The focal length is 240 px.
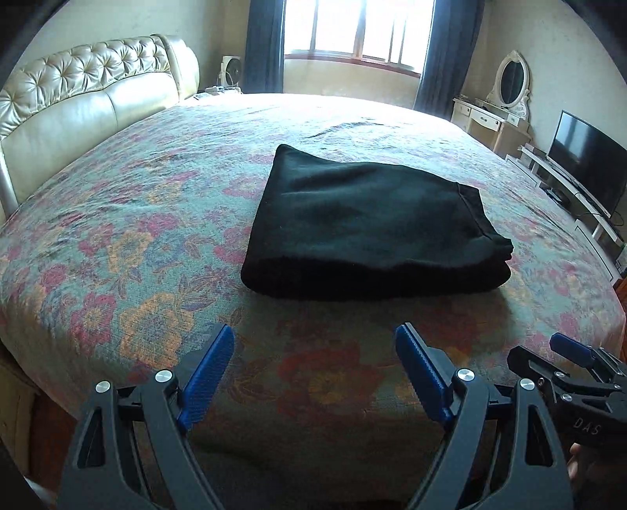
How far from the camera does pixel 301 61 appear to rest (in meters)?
2.22

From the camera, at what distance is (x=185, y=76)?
1.09m

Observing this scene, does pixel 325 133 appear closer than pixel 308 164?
No

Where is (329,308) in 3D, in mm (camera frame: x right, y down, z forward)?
(15, 40, 206)

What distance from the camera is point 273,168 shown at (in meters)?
0.30

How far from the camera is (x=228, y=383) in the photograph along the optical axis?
15.5 centimetres

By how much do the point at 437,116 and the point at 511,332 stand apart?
3.29 m

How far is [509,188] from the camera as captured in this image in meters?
0.50

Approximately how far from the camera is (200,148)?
47.7cm

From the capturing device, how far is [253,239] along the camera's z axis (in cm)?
20.3

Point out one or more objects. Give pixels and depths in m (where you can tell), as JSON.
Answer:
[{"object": "tufted cream headboard", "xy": [78, 105]}, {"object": "bed", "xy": [129, 251], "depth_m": 0.237}]

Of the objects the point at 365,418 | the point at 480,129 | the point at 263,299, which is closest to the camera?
the point at 365,418

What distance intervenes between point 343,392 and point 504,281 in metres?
0.23

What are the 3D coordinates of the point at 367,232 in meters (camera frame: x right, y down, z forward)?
(0.050, -0.028, 0.214)

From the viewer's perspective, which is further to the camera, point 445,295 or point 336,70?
point 336,70

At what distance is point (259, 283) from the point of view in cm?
19.6

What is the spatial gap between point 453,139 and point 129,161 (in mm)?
1182

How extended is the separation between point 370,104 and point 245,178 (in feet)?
3.87
